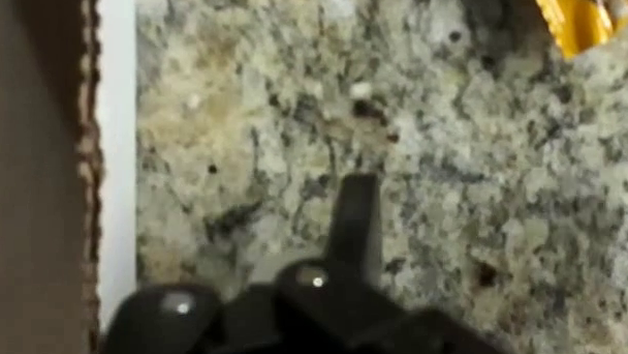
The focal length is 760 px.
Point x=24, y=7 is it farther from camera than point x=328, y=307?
Yep
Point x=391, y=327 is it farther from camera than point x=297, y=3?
Nope
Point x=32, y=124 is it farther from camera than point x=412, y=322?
Yep
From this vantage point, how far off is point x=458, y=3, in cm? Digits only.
17.6
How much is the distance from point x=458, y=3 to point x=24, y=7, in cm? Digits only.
9.7
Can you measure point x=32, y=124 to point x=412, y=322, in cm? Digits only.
12.2
